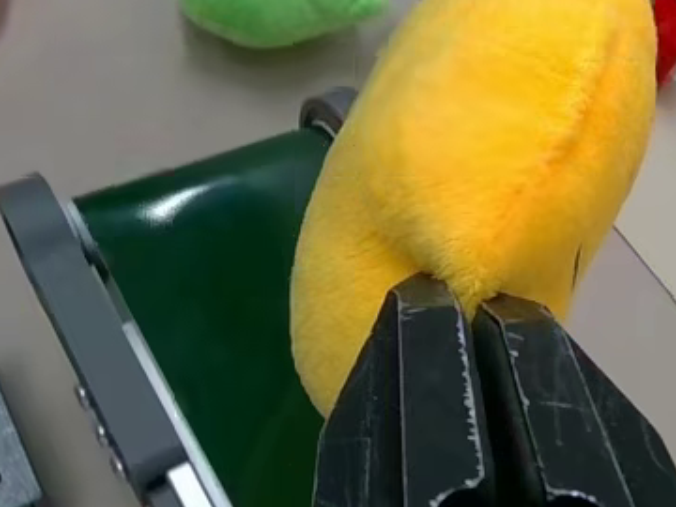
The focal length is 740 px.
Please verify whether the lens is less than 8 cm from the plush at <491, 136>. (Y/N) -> N
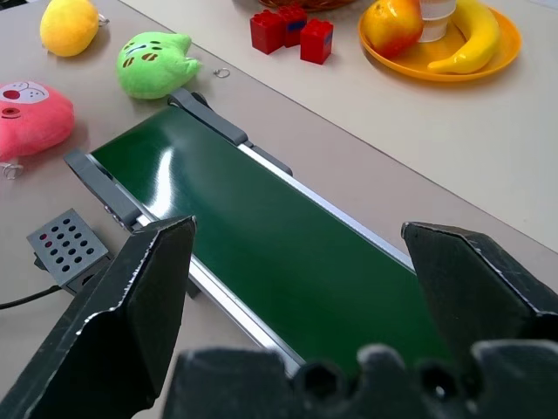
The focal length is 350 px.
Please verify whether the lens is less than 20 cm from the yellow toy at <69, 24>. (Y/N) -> N
